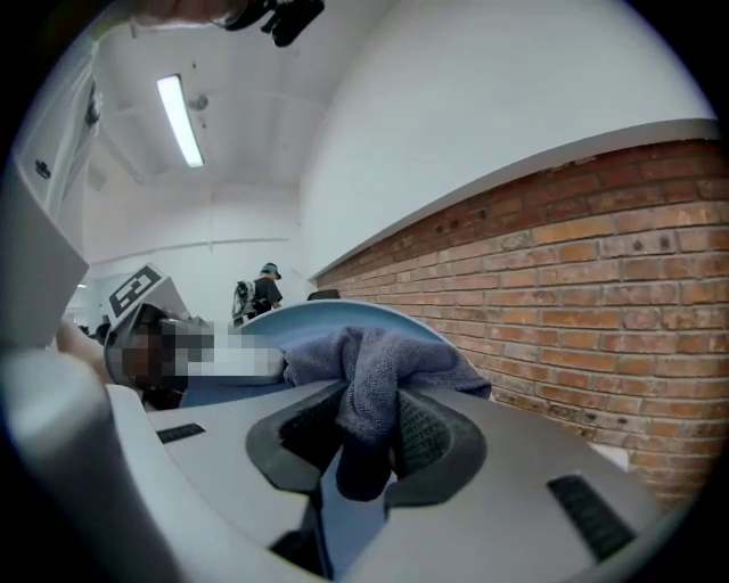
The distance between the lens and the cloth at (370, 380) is 88 millimetres.
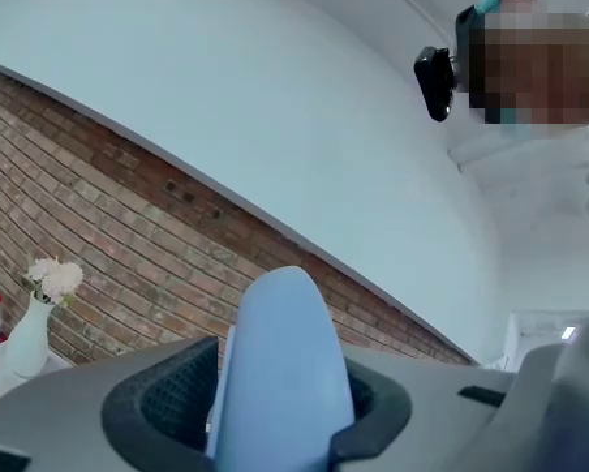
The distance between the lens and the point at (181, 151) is 517 millimetres.
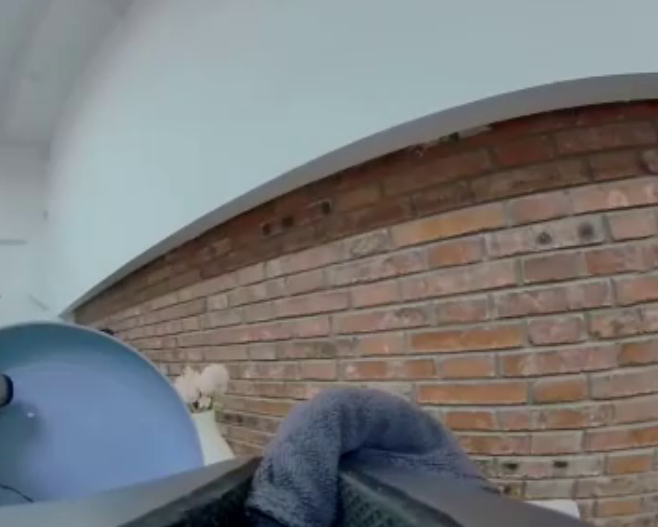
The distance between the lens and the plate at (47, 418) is 136 millimetres.
